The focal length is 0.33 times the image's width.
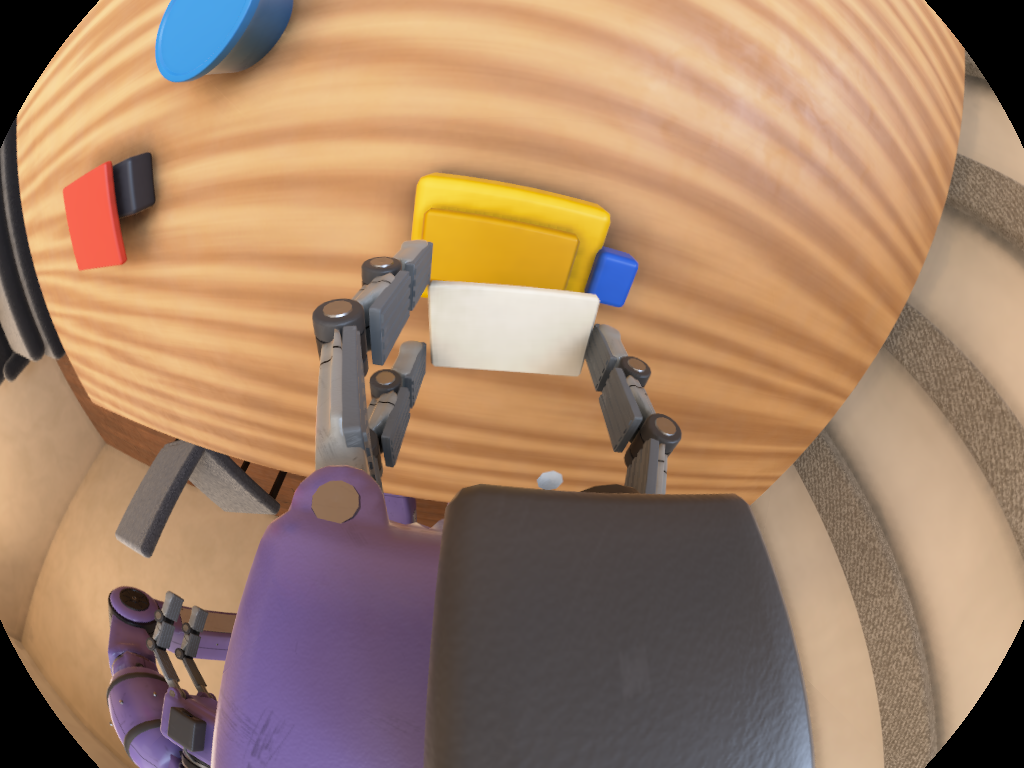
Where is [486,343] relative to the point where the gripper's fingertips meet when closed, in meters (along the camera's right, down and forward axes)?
(-0.012, -0.002, 0.012)

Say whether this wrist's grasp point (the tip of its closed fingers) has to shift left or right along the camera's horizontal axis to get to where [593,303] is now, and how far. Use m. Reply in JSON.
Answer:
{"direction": "right", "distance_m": 0.039}

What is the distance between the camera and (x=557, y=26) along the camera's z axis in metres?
0.13

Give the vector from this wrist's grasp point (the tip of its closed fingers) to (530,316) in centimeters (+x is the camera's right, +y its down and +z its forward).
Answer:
(0.9, -1.3, 0.3)

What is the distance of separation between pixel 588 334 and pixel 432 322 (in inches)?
2.98

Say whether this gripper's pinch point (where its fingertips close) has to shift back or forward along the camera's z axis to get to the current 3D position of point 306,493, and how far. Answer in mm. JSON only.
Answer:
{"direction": "back", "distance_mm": 110}

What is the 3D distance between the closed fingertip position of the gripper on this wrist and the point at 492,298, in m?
0.02

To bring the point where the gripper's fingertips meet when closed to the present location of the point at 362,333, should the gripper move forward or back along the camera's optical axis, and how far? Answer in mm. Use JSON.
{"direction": "back", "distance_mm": 66}

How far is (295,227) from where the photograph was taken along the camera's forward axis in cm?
21.8

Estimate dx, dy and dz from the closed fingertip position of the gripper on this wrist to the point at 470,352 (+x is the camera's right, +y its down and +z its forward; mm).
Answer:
(-20, 2, 16)

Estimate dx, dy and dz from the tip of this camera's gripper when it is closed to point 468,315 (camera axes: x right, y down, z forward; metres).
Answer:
(-0.019, -0.014, 0.002)

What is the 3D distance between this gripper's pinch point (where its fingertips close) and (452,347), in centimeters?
3.2

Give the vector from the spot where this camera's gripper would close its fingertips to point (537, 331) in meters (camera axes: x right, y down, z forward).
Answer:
(0.013, -0.007, 0.008)

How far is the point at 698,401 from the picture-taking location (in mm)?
343

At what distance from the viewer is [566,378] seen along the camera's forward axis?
32.1 centimetres

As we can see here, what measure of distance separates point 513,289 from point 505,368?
0.04 meters

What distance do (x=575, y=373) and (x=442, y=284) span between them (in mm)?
82

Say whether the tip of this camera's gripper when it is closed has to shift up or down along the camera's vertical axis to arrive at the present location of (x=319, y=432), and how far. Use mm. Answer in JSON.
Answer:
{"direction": "down", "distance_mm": 28}

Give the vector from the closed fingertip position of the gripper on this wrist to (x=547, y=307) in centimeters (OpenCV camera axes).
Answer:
(1.7, -1.7, 0.0)

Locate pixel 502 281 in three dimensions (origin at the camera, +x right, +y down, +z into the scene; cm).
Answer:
(-0.6, -6.7, 21.5)
